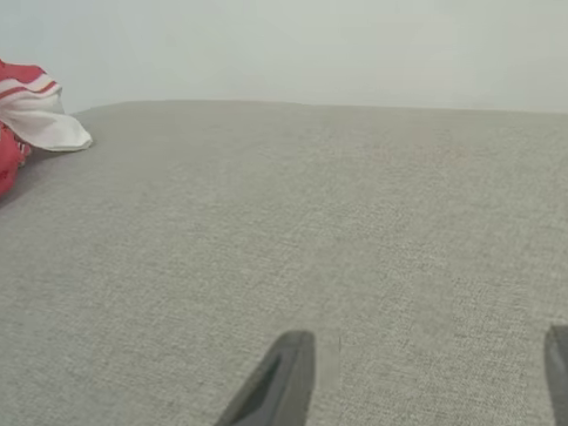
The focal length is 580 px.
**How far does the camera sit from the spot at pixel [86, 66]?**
923 mm.

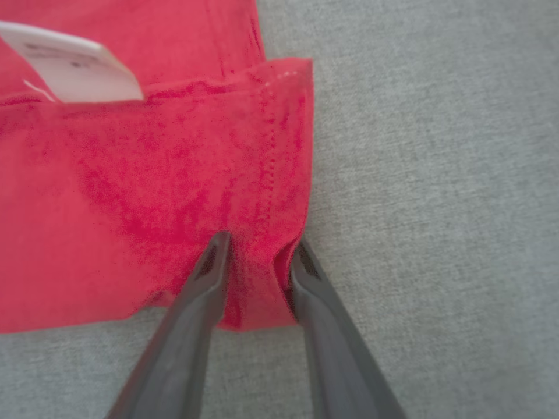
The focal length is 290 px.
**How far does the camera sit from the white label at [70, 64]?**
89 mm.

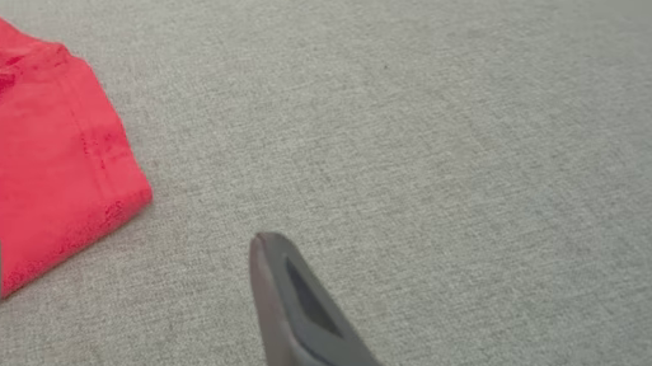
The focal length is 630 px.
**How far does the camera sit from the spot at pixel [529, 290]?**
202 mm.

